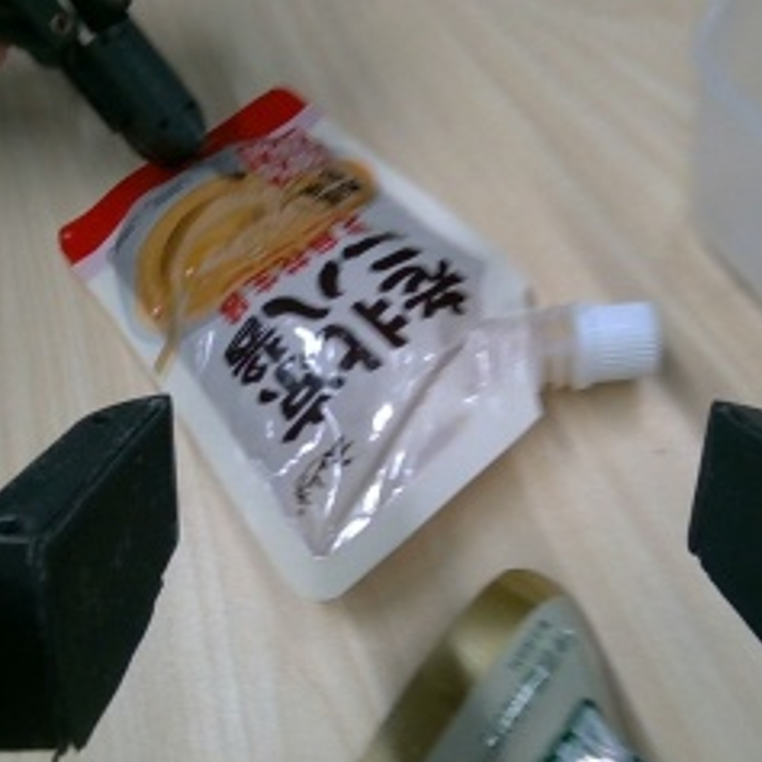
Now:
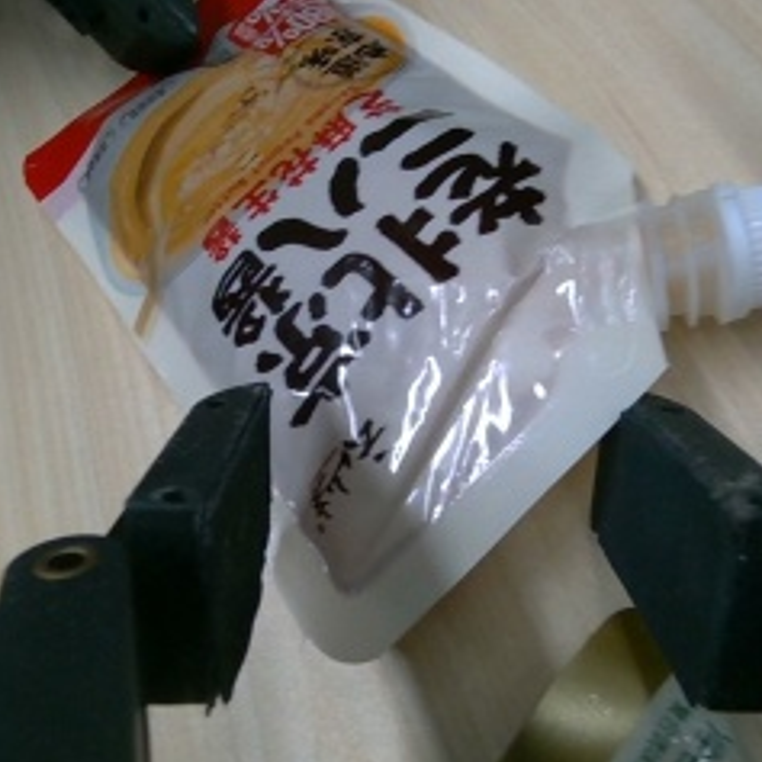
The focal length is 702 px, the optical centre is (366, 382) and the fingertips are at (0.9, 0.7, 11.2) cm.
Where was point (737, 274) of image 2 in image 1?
[585, 359]
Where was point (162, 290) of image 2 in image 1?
[179, 341]
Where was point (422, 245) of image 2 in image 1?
[382, 323]
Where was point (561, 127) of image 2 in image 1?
[481, 252]
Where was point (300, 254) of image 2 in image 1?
[294, 322]
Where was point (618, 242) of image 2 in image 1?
[514, 331]
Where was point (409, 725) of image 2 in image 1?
[352, 654]
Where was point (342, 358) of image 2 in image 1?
[324, 396]
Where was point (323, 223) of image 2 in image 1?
[311, 302]
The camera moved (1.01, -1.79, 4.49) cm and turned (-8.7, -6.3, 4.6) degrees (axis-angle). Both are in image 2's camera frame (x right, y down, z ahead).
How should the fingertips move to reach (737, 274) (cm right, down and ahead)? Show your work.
Match in image 1: (585, 359)
Lens distortion: small
Without the rotation = (585, 359) rotated by (8.7, 6.3, -4.6) degrees = (671, 226)
Parallax in x = 671 - 737 = -66 px
Pixels from centre = 671 - 366 = 305 px
Depth = (focal length * move right - pixels from centre * move ahead) / parallax = (702 * 1.01 - 305 * 4.49) / (-66) = (709.02 - 1369.45) / (-66) = -660.43 / (-66) = 10.0 cm
Right of the camera = (x - centre x) * depth / focal length = (737 - 366) * 10.0 / 702 = 5.3 cm
Down from the camera = (y - centre y) * depth / focal length = (274 - 382) * 10.0 / 702 = -1.5 cm
From the fingertips = (right, down, depth) - fingertips = (5.3, -1.5, 10.0) - (0.9, 0.7, 11.2) = (4.4, -2.2, -1.2) cm
If I closed now, would that point be between the fingertips? no
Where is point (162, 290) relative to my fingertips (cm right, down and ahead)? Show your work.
Match in image 1: (179, 341)
Lens distortion: small
Without the rotation = (179, 341) rotated by (8.7, 6.3, -4.6) degrees = (250, 247)
Parallax in x = 250 - 162 = 88 px
Pixels from centre = 250 - 366 = -116 px
Depth = (focal length * move right - pixels from centre * move ahead) / parallax = (702 * 1.01 - (-116) * 4.49) / 88 = (709.02 - (-520.84)) / 88 = 1229.86 / 88 = 14.0 cm
Right of the camera = (x - centre x) * depth / focal length = (162 - 366) * 14.0 / 702 = -4.1 cm
Down from the camera = (y - centre y) * depth / focal length = (290 - 382) * 14.0 / 702 = -1.8 cm
From the fingertips = (right, down, depth) - fingertips = (-4.1, -1.8, 14.0) - (0.9, 0.7, 11.2) = (-5.0, -2.5, 2.8) cm
If I closed now, would that point be between the fingertips? no
